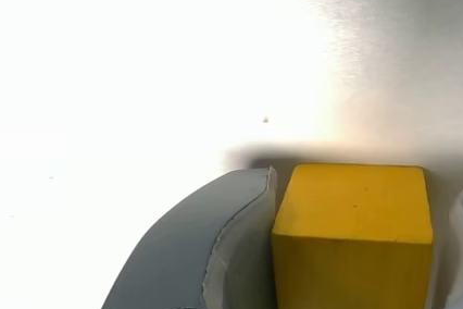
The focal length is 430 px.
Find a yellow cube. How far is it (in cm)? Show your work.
Pixel: (353, 226)
Endpoints: (273, 251), (430, 251)
Size in pixels = 430 - 273 = 157 px
Real size ≈ 3.9 cm
Depth = focal length · real size / size in pixels = 430 · 3.9 / 157 = 10.7 cm
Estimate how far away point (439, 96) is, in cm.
11.9
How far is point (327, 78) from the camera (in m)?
0.12
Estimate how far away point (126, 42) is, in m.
0.13
